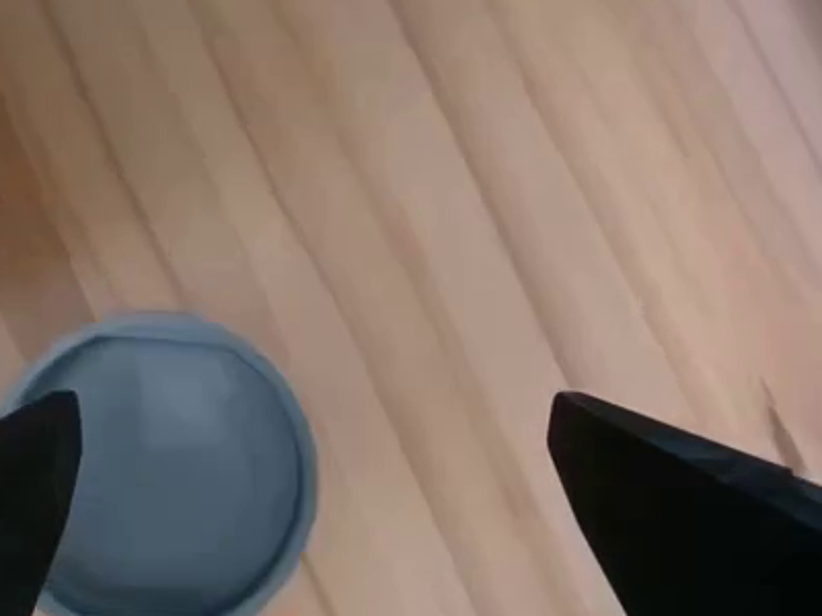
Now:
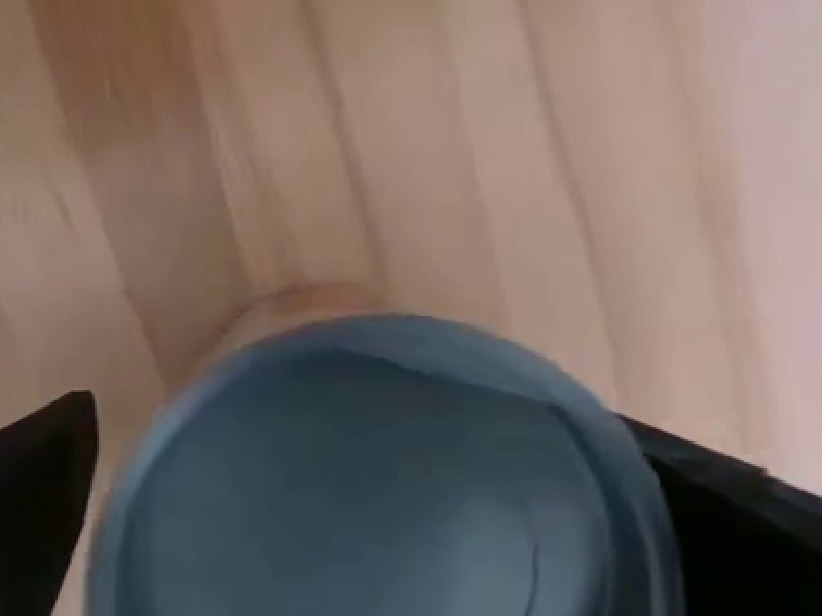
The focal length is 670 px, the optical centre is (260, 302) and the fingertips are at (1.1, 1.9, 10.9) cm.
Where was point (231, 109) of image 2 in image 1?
[87, 251]
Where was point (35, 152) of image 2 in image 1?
out of view
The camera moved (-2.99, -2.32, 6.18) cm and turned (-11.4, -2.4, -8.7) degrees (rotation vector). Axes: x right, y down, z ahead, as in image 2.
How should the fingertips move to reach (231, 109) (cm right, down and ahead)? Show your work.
Same point in image 1: (87, 251)
Lens distortion: small
With the camera's turn undone = (87, 251) rotated by (11.4, 2.4, 8.7) degrees = (131, 90)
Parallax in x = 131 - 231 = -100 px
Pixels from centre = 131 - 260 = -129 px
Depth = (focal length · move right - pixels from centre · move ahead) / parallax = (670 · (-2.99) - (-129) · 6.18) / (-100) = (-2003.3 - (-797.22)) / (-100) = -1206.08 / (-100) = 12.1 cm
Right of the camera = (x - centre x) · depth / focal length = (231 - 260) · 12.1 / 670 = -0.5 cm
Down from the camera = (y - centre y) · depth / focal length = (109 - 302) · 12.1 / 670 = -3.5 cm
From the fingertips = (right, down, depth) - fingertips = (-0.5, -3.5, 12.1) - (1.1, 1.9, 10.9) = (-1.6, -5.4, 1.2) cm
Between the fingers? no
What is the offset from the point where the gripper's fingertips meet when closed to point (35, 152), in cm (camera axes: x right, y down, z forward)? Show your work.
Same point in image 1: out of view, so can't triangulate
Estimated depth ≈ 12.0 cm
Right of the camera = (x - centre x) · depth / focal length = (35 - 260) · 12.0 / 670 = -4.0 cm
Down from the camera = (y - centre y) · depth / focal length = (152 - 302) · 12.0 / 670 = -2.7 cm
From the fingertips = (right, down, depth) - fingertips = (-4.0, -2.7, 12.0) - (1.1, 1.9, 10.9) = (-5.1, -4.6, 1.1) cm
Between the fingers? no
